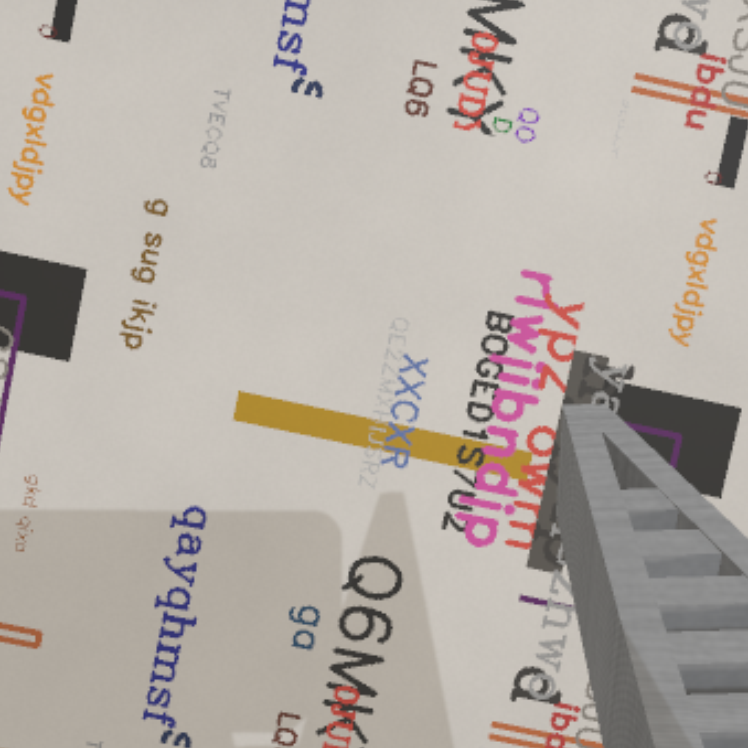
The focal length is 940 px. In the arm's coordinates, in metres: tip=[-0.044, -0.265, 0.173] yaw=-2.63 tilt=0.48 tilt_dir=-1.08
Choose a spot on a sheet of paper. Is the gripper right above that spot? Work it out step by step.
Sheet of paper: at (367, 268)
Going straight down, the gripper lands at: (301, 407)
Error right in the image ~ 0.012 m
Error up in the image ~ 0.024 m
Image right, in the arm's axes = (cos(yaw), sin(yaw)) = (cos(-2.63), sin(-2.63)) = (-0.872, -0.490)
Image up, in the arm's axes = (-sin(yaw), cos(yaw)) = (0.490, -0.872)
Move = error right * image right + error up * image up = 0.012 * (-0.872, -0.490) + 0.024 * (0.490, -0.872) = (0.001, -0.027) m
Target = tip + move = (-0.044, -0.265) + (0.001, -0.027) = (-0.043, -0.292) m
Distance to move = sqrt(0.001**2 + (-0.027)**2) = 0.027 m
Lined up (within 0.02 m)? 0.027 >= 0.02, so no
